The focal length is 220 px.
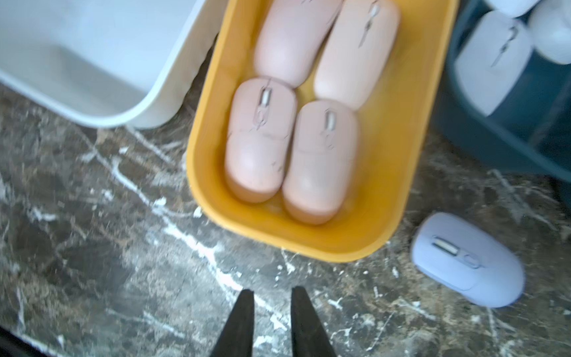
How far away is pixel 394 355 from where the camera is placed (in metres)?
0.236

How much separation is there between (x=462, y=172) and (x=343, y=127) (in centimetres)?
14.0

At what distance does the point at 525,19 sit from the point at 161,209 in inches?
16.21

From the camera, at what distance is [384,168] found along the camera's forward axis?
201 mm

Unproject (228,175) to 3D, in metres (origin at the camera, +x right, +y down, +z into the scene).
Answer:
(-0.052, -0.003, 0.198)

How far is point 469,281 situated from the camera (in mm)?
207

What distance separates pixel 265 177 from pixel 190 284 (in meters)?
0.130

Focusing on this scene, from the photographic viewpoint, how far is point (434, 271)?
21.4 centimetres

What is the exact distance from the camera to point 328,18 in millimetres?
206

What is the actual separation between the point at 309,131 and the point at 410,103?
0.277 ft

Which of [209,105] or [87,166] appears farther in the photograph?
[87,166]

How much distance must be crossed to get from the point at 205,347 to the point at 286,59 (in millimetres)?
276

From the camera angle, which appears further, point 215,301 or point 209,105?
point 215,301

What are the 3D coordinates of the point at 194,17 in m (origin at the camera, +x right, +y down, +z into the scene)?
(-0.069, -0.113, 0.160)

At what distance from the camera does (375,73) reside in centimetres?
21.3

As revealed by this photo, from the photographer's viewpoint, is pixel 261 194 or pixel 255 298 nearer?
pixel 261 194

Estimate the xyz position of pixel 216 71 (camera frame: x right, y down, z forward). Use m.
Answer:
(-0.051, -0.073, 0.159)

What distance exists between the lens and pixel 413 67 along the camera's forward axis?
0.651 ft

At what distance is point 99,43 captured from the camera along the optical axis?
215 millimetres

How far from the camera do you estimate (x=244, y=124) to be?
0.188 metres

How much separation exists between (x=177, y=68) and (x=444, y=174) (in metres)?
0.270
